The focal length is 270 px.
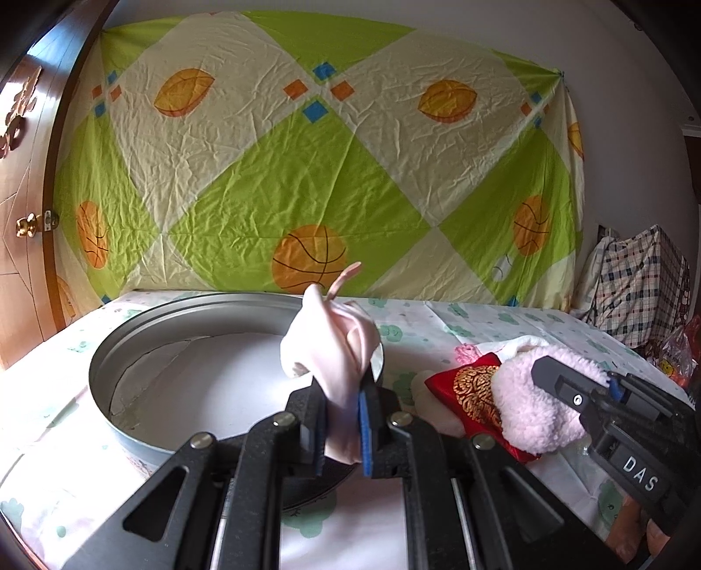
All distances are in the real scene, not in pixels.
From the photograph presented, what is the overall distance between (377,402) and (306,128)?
49.1 cm

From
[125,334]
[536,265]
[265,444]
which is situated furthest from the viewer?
[536,265]

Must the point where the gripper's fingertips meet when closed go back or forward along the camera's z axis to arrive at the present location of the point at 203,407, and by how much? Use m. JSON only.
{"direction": "forward", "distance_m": 0.075}

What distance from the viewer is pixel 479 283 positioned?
1.902 ft

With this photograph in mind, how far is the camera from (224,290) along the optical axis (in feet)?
1.70

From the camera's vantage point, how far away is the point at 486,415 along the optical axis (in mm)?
175

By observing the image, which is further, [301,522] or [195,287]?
[195,287]

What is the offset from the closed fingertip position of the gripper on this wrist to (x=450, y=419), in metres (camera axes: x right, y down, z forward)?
(0.088, 0.063, 0.061)

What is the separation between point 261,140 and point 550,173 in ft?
2.31

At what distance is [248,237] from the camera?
0.48 metres

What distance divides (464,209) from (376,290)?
0.869 ft

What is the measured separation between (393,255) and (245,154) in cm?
35.5

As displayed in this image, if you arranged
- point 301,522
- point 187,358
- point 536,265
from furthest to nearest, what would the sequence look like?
1. point 536,265
2. point 187,358
3. point 301,522

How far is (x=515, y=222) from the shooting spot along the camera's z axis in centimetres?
53.4

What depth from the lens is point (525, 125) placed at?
0.44 m

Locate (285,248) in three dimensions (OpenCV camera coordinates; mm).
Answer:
(-110, -97, 495)

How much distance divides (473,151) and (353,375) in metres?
0.57

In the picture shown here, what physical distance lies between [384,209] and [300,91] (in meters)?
0.29

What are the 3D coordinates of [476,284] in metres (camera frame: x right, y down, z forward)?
(0.316, -0.037, 0.581)

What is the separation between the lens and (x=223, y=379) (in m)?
0.25

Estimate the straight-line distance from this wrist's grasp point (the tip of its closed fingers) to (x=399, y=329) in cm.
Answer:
31.3

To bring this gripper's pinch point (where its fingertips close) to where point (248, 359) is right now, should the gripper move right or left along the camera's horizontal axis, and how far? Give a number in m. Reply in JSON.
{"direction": "left", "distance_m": 0.110}

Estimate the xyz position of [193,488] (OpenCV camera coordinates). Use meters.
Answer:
(-0.037, 0.047, 0.046)

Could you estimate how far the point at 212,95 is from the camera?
36.9 centimetres

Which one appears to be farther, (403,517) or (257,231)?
(257,231)

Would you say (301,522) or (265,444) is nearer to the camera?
(265,444)

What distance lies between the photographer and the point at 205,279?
504mm
